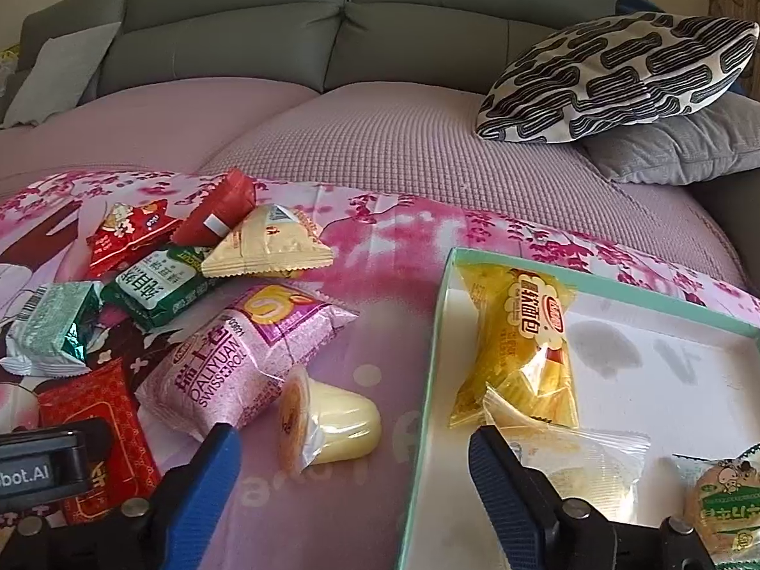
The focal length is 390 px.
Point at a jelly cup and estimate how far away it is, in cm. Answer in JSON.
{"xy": [325, 422], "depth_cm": 14.7}
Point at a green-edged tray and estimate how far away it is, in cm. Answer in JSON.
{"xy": [423, 436], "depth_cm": 14.4}
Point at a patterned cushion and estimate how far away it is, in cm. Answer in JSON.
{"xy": [619, 71], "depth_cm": 30.3}
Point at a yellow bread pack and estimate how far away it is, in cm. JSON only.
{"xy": [523, 333], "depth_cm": 15.5}
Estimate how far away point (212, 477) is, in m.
0.088
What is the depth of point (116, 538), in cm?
6.0
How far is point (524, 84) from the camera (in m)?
0.397
